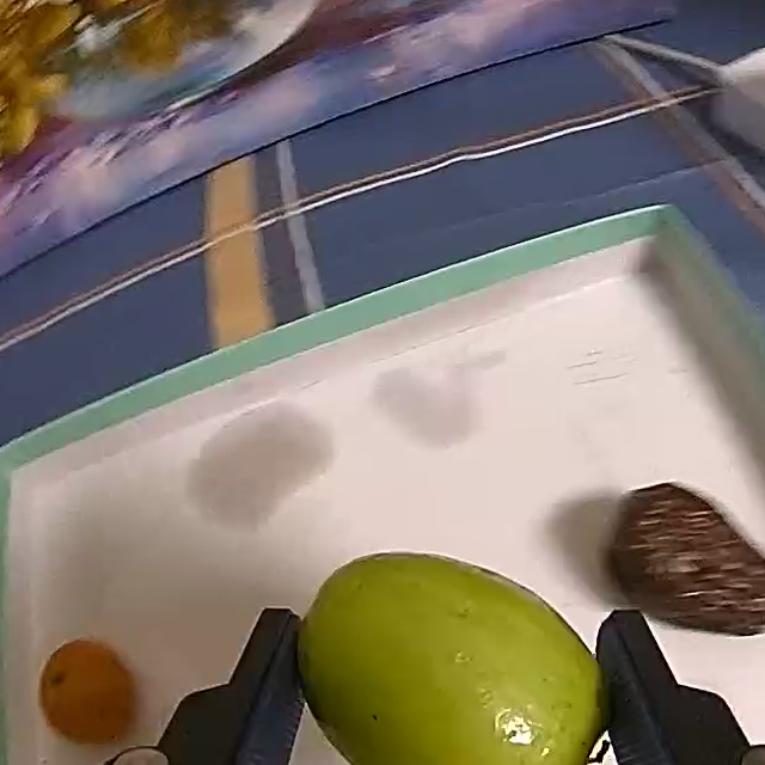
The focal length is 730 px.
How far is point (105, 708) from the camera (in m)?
0.207
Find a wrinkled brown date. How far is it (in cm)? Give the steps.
Pixel: (684, 564)
Opposite edges: (667, 621), (721, 514)
Size in pixels = sqrt((721 - 667)**2 + (621 - 514)**2) = 120 px
Real size ~ 3.3 cm
Distance = focal length * real size / size in pixels = 730 * 3.3 / 120 = 20.1 cm
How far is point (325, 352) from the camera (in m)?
0.273
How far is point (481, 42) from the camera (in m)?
0.373
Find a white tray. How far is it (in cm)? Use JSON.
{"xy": [478, 408], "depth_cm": 26.1}
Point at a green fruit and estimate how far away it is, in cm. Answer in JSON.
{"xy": [458, 693], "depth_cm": 9.3}
